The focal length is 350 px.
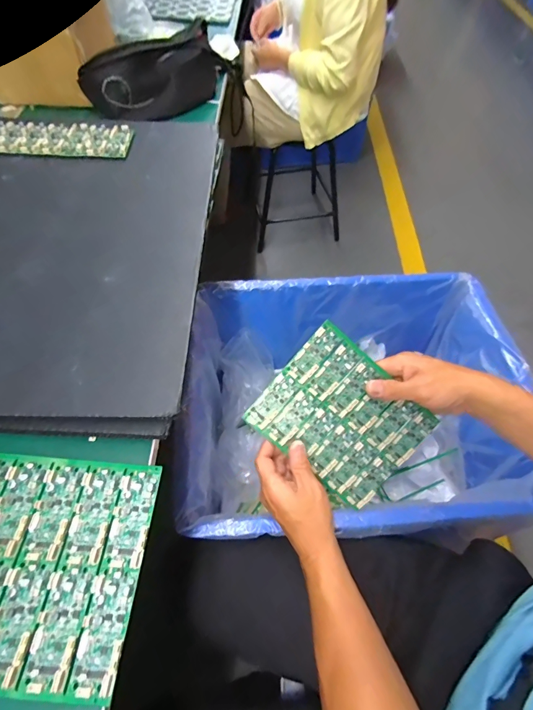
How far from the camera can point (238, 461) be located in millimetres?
635

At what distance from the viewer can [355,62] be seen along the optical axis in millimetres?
885

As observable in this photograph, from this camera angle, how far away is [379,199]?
5.325 ft

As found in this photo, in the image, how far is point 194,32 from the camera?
60.5 centimetres

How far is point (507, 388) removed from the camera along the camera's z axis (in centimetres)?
36.1

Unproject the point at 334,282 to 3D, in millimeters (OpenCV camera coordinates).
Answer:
(125, -131, 633)

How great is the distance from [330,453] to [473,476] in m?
0.37

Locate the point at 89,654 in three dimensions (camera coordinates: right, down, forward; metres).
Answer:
(-0.123, 0.208, 0.242)

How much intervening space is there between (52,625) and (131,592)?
5.6cm

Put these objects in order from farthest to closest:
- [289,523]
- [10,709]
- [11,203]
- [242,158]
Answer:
1. [242,158]
2. [11,203]
3. [289,523]
4. [10,709]

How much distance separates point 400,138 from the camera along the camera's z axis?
1822 mm

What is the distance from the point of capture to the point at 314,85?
3.022ft

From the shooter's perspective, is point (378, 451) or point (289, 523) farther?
point (378, 451)

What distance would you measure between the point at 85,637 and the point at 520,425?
42.0 cm

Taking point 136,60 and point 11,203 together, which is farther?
point 136,60

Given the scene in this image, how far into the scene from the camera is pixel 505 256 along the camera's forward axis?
1776 millimetres

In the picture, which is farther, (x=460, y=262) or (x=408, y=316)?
(x=460, y=262)

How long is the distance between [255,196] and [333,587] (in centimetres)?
137.2

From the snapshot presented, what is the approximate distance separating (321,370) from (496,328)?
0.36 meters

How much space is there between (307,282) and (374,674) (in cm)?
52.4

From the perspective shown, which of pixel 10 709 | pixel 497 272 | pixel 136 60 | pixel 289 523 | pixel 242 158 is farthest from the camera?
pixel 497 272

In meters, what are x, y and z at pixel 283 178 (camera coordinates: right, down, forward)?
(0.075, -0.776, 1.532)

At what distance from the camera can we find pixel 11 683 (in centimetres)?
23.2
